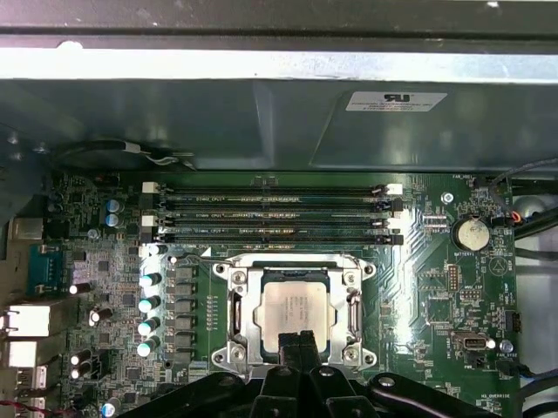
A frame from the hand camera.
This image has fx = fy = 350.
The spot at pixel <305, 199> sits 22.3 cm from the camera.
From the lens, the spot at pixel <294, 28> is about 7.5 cm away.
Comparing the spot at pixel <13, 398> and the spot at pixel <202, 62>, the more distant object is the spot at pixel <13, 398>.
